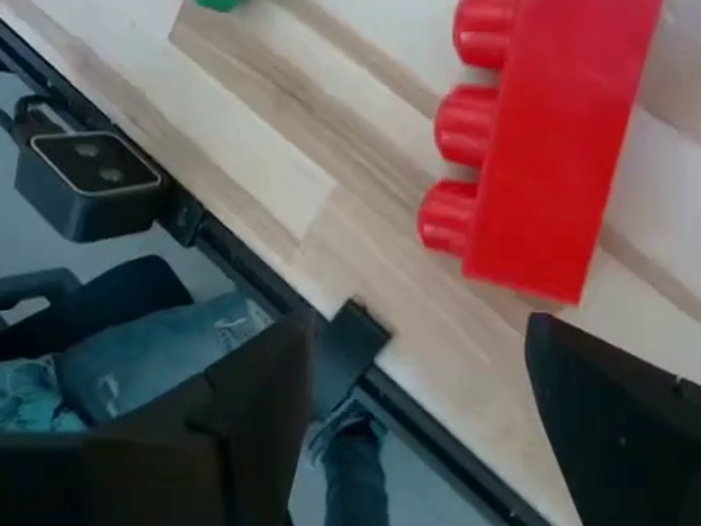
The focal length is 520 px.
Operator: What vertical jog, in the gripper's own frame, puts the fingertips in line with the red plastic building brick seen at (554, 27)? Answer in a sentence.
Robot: The up/down move of the end effector in its own frame that lines it up with the red plastic building brick seen at (554, 27) is 6.1 centimetres up.
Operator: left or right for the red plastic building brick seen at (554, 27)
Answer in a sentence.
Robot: The lateral correction needed for the red plastic building brick seen at (554, 27) is to the right.
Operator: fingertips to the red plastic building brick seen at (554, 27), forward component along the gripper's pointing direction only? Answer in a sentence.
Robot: Moving straight along its axis, the tool tip reaches the level of the red plastic building brick seen at (554, 27) after 6.0 centimetres.
